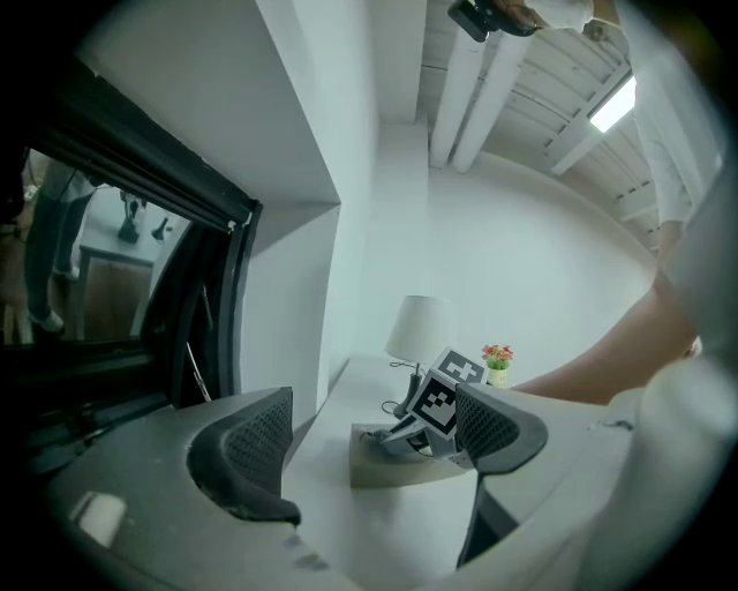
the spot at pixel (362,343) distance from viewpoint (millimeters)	1044
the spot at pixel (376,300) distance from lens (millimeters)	1058
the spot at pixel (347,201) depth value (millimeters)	536
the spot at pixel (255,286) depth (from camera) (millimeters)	477
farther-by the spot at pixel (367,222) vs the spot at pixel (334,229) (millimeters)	582
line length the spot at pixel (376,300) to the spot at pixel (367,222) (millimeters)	501
